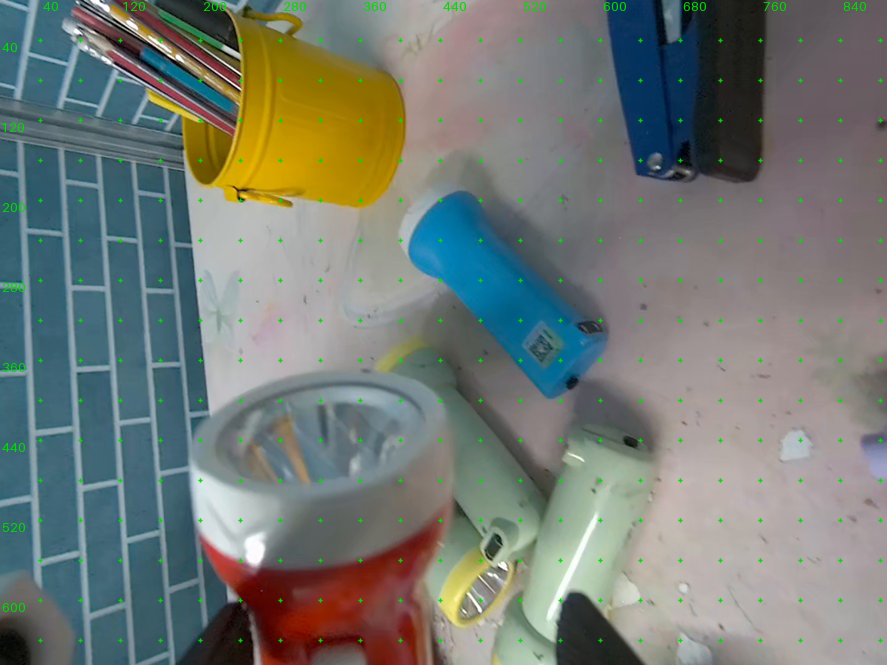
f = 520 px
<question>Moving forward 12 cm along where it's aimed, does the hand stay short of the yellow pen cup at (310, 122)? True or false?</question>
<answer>true</answer>
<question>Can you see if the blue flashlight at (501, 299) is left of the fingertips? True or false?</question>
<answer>false</answer>
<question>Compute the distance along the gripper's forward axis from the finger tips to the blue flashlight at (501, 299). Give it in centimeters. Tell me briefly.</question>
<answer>Around 16.9 cm to go.</answer>
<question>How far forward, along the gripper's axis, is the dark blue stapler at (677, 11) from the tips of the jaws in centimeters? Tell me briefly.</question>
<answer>Around 15.8 cm to go.</answer>
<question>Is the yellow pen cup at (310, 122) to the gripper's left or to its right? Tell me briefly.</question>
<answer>Looks like left.</answer>
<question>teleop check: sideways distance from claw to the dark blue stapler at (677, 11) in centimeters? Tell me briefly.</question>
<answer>Just about 10.4 cm right.</answer>
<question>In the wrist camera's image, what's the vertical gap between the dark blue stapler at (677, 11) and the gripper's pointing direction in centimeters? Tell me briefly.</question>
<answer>Target offset 9.8 cm up.</answer>
